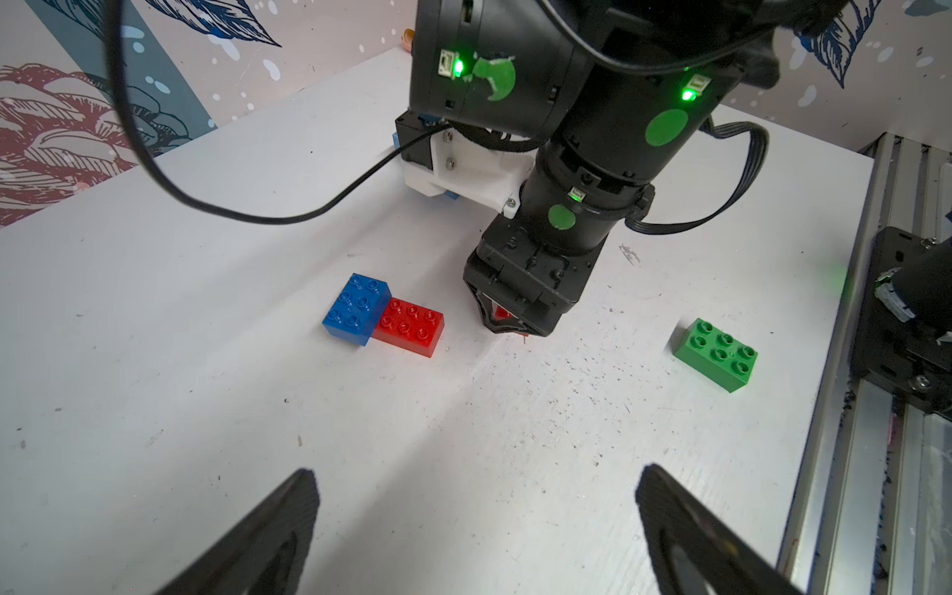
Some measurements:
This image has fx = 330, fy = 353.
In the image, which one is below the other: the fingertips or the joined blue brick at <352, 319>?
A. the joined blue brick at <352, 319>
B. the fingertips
B
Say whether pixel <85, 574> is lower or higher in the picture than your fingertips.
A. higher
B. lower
B
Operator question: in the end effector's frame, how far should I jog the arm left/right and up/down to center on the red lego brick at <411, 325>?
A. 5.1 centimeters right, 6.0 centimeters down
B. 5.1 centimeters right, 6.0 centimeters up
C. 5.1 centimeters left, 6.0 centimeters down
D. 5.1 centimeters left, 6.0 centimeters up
C
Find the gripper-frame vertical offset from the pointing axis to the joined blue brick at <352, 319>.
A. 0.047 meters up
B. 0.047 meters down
B
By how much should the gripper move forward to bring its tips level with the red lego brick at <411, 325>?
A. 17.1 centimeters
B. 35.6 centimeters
A
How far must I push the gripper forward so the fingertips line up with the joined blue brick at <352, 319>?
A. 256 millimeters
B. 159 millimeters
B
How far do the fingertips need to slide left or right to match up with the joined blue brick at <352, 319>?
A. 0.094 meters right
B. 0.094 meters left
B
